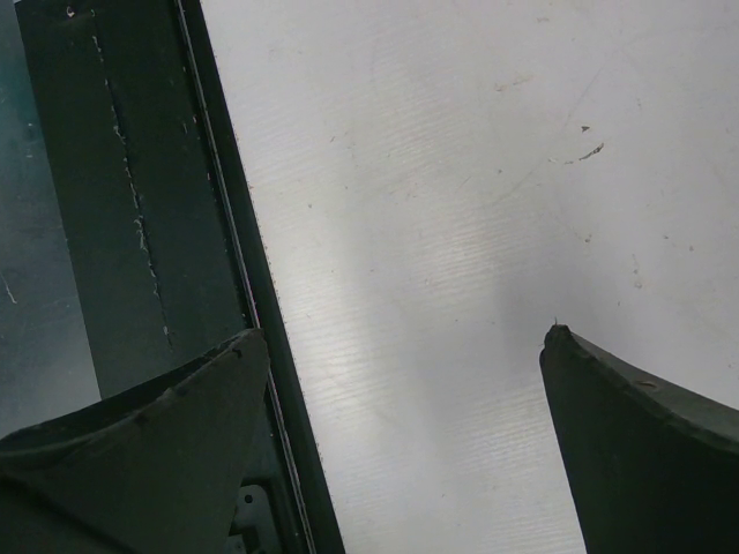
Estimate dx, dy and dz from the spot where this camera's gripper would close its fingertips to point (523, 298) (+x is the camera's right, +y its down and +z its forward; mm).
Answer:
(91, -5, 171)

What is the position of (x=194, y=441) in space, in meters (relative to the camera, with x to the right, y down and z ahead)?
(-0.034, 0.032, 0.100)

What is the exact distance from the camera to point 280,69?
36.3 cm

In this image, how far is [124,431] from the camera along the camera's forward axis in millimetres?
79

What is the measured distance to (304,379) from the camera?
1.163 feet

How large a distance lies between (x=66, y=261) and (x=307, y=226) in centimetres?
20.0

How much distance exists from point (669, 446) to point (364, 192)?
290 mm

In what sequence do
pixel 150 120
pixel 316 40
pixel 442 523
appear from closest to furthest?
pixel 442 523 < pixel 316 40 < pixel 150 120

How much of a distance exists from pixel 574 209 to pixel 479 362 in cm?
11.8

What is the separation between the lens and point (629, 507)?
0.287 ft

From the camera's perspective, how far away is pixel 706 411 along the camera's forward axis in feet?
0.262

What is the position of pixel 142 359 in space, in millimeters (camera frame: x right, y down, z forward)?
(-169, 62, 386)

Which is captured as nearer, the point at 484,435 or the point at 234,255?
the point at 484,435

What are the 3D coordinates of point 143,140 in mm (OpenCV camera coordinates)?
(-170, -103, 390)

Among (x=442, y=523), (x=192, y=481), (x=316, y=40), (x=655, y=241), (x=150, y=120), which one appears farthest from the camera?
(x=150, y=120)

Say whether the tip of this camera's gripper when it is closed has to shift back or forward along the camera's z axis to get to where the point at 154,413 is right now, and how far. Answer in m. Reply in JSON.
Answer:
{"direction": "back", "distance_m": 0.062}

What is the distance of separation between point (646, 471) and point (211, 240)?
341mm

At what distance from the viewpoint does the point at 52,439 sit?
0.242 feet

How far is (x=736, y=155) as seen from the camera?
11.46 inches

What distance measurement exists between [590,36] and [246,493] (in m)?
0.391

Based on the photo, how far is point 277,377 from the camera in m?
0.361

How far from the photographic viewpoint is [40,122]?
411 mm

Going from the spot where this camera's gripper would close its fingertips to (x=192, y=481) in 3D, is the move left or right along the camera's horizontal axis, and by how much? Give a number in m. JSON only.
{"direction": "left", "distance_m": 0.045}

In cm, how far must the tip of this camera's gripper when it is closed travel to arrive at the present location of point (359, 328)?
19.8

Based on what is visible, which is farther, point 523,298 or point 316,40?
point 316,40

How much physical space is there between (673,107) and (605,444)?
28.6 centimetres

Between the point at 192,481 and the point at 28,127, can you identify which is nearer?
the point at 192,481
